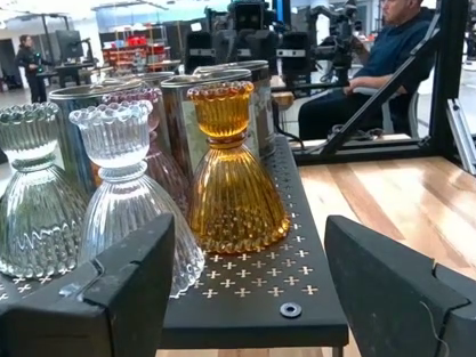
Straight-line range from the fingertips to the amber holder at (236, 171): 10.6 centimeters.
